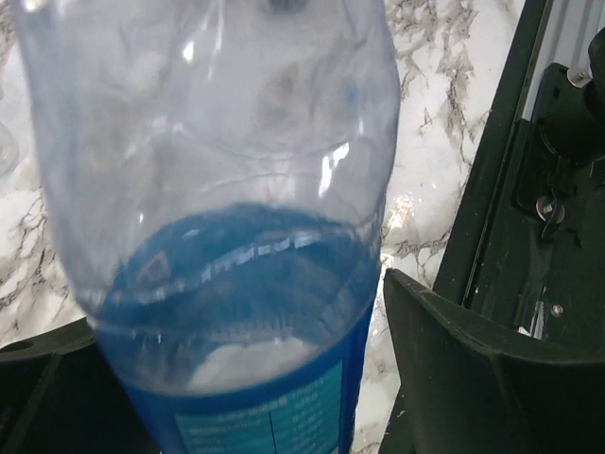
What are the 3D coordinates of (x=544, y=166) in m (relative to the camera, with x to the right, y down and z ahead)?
(0.246, -0.066, 0.376)

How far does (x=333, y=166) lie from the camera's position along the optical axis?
1.127 feet

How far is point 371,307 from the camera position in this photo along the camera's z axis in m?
0.311

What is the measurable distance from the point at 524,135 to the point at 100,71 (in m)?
0.422

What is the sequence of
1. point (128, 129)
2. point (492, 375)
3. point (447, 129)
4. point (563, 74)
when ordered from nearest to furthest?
point (492, 375), point (128, 129), point (447, 129), point (563, 74)

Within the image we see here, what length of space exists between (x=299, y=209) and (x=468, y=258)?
166 mm

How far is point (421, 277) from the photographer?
1.076 feet

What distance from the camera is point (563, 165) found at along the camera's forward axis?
377 millimetres

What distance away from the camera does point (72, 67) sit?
1.050 ft

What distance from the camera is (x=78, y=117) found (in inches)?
12.32

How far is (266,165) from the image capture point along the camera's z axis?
0.337 m

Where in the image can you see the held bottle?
[216, 190]

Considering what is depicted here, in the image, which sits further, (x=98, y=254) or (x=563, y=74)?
(x=563, y=74)

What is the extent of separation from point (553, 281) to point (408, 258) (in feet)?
0.465

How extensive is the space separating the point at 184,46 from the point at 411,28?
0.252 m

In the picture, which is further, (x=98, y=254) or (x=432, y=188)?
(x=432, y=188)

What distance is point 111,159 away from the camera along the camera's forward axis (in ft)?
1.010

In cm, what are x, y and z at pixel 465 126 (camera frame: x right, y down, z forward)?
(16.9, -11.0, 38.6)
